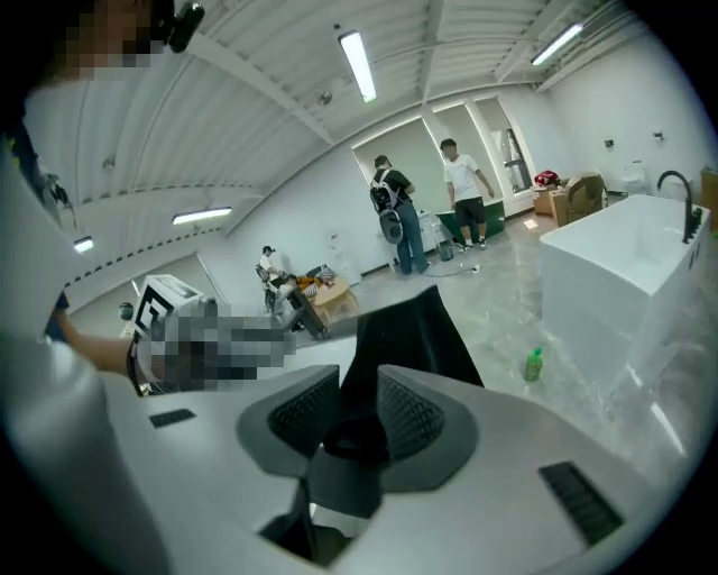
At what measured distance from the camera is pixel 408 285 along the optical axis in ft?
7.89

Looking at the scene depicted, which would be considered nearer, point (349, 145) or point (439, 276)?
point (439, 276)

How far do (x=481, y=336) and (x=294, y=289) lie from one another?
1300mm

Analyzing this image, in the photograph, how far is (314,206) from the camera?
3489mm

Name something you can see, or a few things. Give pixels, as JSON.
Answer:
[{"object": "bag", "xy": [408, 326]}]

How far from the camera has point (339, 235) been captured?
3594 millimetres

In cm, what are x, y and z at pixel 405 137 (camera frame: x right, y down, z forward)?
(93.4, -292.4, 271.2)

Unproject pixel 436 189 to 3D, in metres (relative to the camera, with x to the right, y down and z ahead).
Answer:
(1.579, -1.907, 2.996)

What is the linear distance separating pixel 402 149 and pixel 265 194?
10.429 feet

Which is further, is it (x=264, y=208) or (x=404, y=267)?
(x=264, y=208)

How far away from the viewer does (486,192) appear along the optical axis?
2747mm

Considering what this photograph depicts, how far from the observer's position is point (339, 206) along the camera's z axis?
3402 millimetres

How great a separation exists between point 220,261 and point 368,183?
4.36m

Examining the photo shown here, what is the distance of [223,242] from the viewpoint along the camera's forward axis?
13.394ft

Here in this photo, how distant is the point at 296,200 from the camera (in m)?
3.52

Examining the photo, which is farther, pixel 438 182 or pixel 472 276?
pixel 438 182

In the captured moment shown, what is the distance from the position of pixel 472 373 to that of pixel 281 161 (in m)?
4.07

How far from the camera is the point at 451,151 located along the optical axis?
1.85 m
